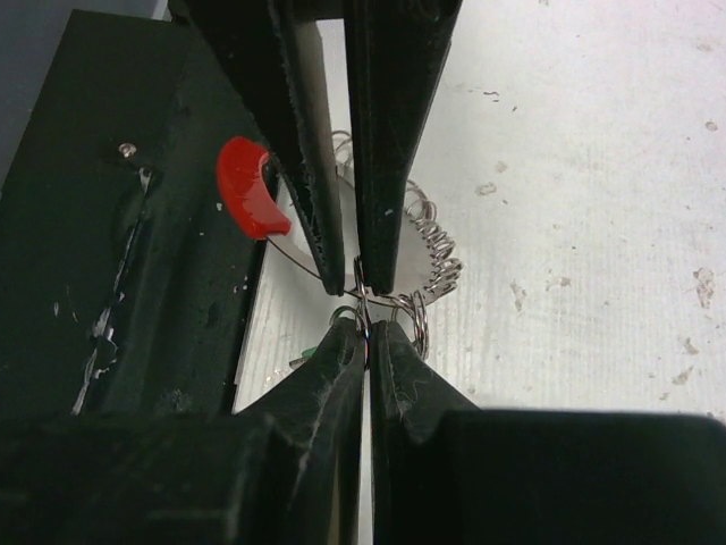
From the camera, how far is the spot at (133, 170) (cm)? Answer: Roughly 25.6 cm from the viewpoint.
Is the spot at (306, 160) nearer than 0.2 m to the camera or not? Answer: yes
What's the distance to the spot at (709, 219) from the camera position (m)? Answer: Estimated at 0.260 m.
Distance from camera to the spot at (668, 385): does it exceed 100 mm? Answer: yes
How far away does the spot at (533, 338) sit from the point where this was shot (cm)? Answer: Estimated at 23.6 cm.
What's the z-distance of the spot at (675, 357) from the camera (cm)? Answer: 23.6 cm from the camera.
